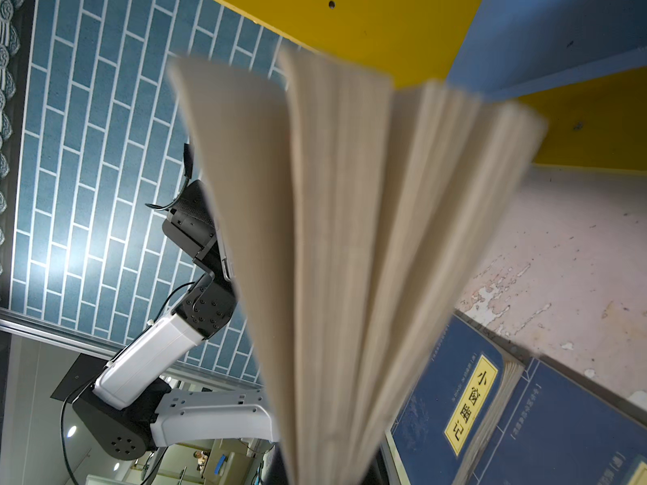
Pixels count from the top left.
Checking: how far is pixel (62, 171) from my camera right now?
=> 59.1 cm.
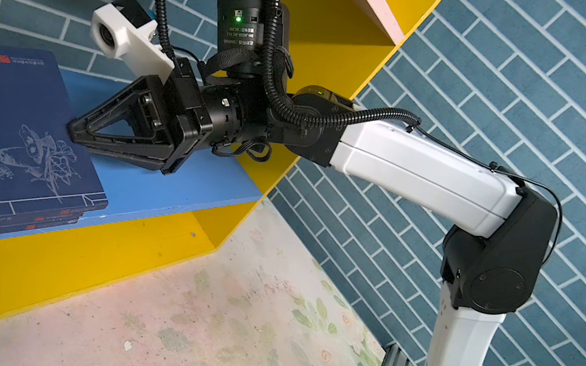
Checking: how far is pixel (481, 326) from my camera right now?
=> 38.3 cm.
